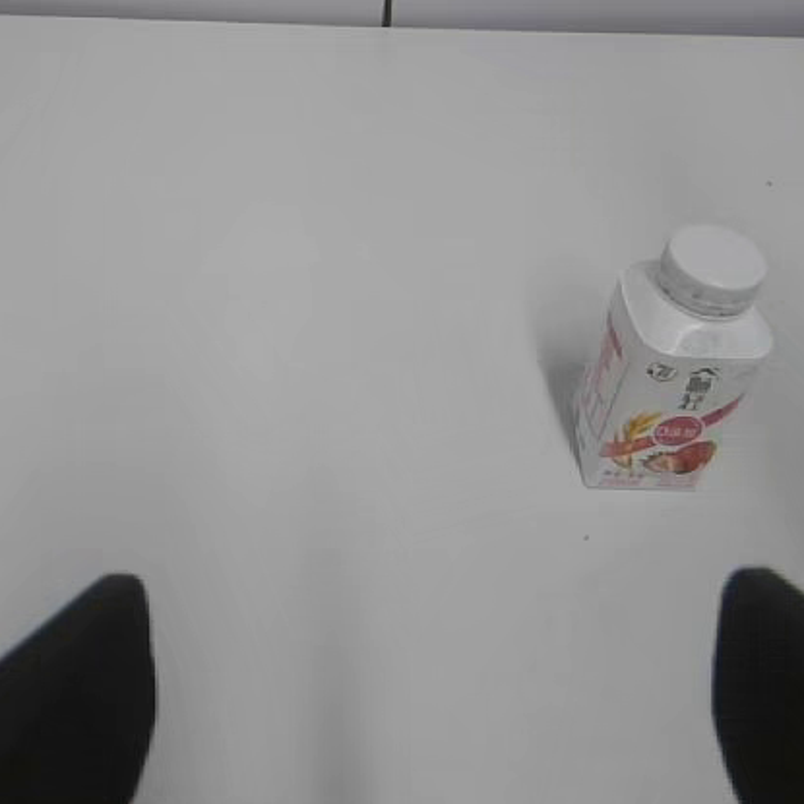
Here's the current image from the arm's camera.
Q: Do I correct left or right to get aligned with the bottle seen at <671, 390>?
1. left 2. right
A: 2
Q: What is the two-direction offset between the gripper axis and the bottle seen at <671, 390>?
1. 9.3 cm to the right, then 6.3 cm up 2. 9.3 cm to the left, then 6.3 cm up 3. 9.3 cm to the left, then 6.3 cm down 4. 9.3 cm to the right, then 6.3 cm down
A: 4
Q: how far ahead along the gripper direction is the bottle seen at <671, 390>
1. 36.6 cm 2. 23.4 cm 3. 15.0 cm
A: 2
